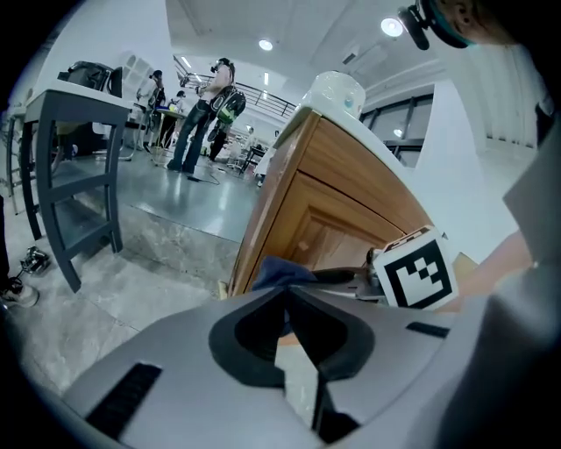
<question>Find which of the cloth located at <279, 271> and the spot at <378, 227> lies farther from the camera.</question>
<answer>spot at <378, 227></answer>
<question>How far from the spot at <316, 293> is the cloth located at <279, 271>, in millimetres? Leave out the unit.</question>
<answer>86</answer>
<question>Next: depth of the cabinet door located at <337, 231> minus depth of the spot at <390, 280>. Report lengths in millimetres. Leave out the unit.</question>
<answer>121</answer>
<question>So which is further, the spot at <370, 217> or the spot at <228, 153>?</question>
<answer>spot at <228, 153></answer>
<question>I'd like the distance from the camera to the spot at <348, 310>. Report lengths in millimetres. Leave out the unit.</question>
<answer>61</answer>
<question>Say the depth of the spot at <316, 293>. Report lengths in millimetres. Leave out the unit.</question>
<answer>92</answer>
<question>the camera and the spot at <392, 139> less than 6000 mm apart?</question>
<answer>yes</answer>
